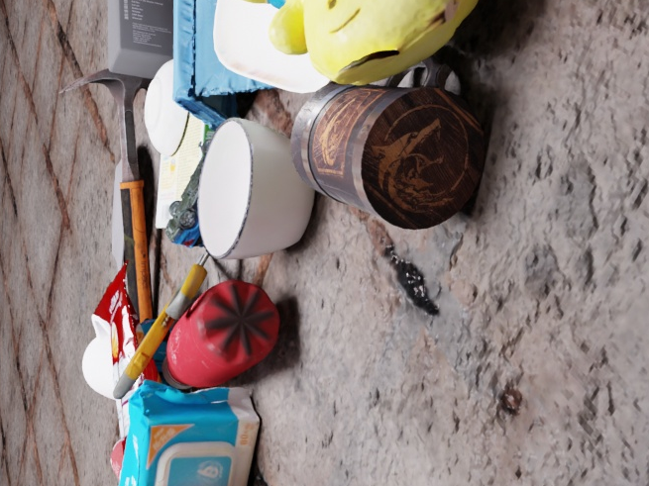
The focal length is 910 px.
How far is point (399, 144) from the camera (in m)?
0.522
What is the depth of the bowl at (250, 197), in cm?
75.0
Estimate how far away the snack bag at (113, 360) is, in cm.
95.2
